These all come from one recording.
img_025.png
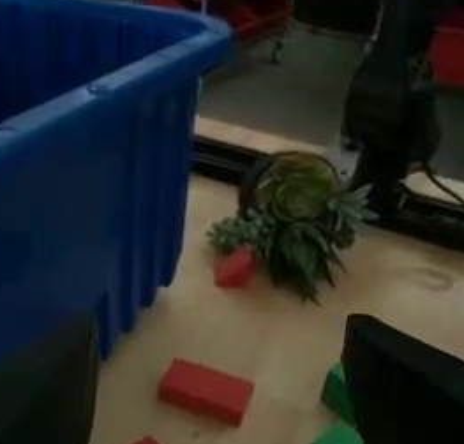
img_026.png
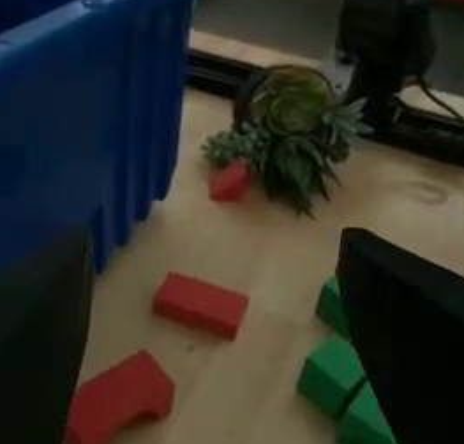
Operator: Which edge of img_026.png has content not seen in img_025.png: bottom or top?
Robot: bottom
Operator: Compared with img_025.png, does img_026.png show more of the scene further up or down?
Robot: down
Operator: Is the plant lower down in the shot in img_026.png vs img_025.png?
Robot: no
